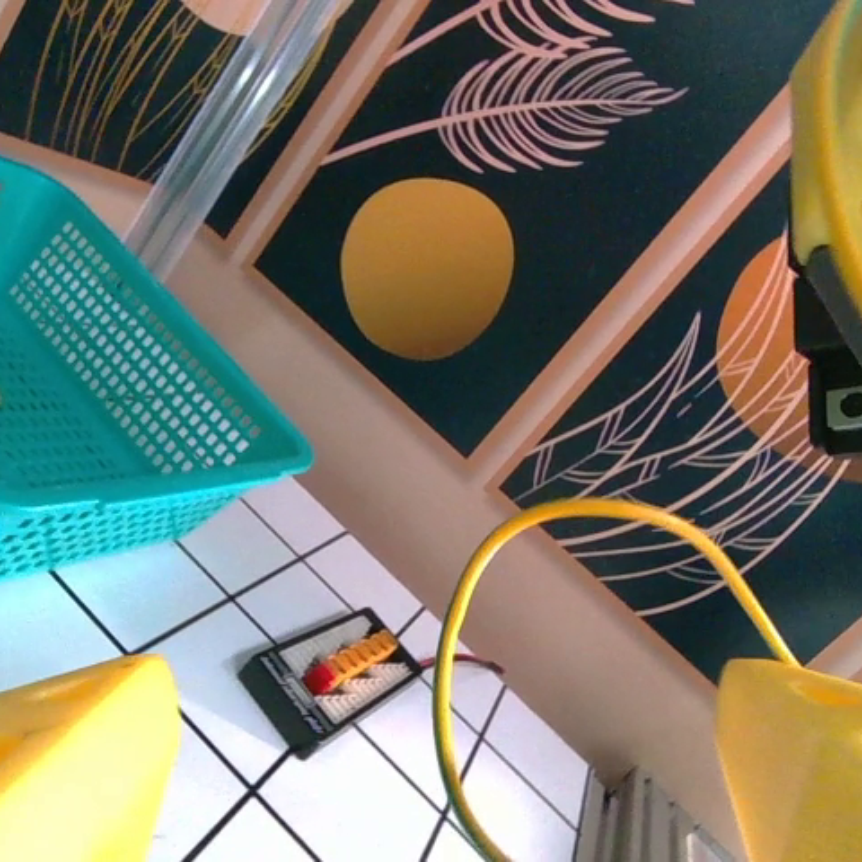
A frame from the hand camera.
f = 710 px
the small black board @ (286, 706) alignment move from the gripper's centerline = left by 91 millimetres, then down by 262 millimetres
